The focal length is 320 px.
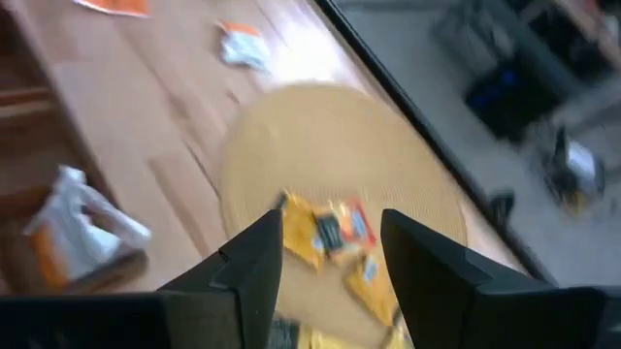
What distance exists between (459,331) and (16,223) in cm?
30.6

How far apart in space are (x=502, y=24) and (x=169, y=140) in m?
2.951

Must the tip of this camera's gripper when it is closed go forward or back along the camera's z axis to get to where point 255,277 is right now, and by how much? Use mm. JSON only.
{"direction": "back", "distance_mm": 42}

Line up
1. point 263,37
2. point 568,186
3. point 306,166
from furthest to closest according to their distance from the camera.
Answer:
point 568,186, point 263,37, point 306,166

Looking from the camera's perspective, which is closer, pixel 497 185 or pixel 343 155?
pixel 343 155

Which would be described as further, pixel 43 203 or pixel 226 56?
pixel 226 56

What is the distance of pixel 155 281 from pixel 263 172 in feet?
0.499

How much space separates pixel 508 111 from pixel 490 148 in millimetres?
323

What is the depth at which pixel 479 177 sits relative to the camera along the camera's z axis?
84.47 inches

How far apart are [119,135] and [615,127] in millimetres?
4692

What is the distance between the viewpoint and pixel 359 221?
377 mm

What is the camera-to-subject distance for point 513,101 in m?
2.351

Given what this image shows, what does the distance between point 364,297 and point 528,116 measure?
8.559 feet

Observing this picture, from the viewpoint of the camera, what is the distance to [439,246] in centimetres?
7.7

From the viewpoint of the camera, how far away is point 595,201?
8.897 feet

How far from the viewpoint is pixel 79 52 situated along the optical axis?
0.322 m

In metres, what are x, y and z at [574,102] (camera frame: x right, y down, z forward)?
(1.926, -0.503, 2.261)

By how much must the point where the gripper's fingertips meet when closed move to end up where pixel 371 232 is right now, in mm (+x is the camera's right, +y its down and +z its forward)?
(65, 54, 273)

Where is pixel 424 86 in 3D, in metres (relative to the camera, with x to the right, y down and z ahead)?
(0.870, -0.641, 2.369)

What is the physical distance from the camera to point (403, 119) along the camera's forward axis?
1.743ft

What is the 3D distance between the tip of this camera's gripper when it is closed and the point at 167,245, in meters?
0.220

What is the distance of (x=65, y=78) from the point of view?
30.4 centimetres

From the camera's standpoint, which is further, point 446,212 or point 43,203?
point 446,212

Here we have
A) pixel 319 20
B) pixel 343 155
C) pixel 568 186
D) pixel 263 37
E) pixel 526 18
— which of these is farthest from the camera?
pixel 568 186

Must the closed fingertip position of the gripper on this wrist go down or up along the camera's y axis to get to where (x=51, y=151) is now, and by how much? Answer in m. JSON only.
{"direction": "up", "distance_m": 0.036}

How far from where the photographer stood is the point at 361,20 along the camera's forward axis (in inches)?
94.08

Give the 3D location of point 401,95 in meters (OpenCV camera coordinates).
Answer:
(0.158, -0.131, 0.539)
